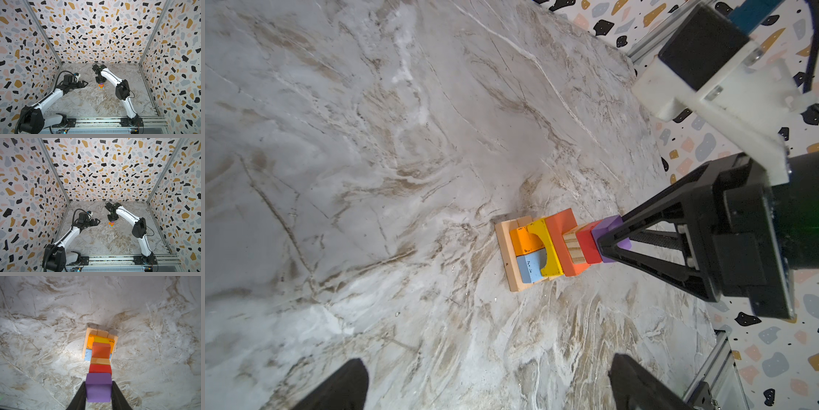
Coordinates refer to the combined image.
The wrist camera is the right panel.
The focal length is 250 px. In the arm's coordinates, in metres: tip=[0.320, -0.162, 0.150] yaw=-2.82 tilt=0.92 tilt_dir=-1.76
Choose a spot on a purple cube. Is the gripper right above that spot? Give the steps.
Purple cube: pixel (605, 228)
Spot straight below the gripper: (395, 343)
Offset right in the picture: about 0.131 m
Offset up in the picture: about 0.084 m
Picture right, in the arm's axes = (cos(yaw), sin(yaw)) = (cos(-2.82), sin(-2.82)) = (-0.949, -0.316)
Picture up, in the arm's axes = (-sin(yaw), cos(yaw)) = (0.316, -0.949)
Move = offset right * picture right + offset up * picture up = 0.131 * (-0.949, -0.316) + 0.084 * (0.316, -0.949) = (-0.098, -0.121) m
Target = tip + move = (0.320, -0.162) + (-0.098, -0.121) = (0.222, -0.283) m
Length of the move = sqrt((-0.098)^2 + (-0.121)^2) = 0.156 m
Lined up (within 0.02 m)? 0.156 >= 0.02, so no
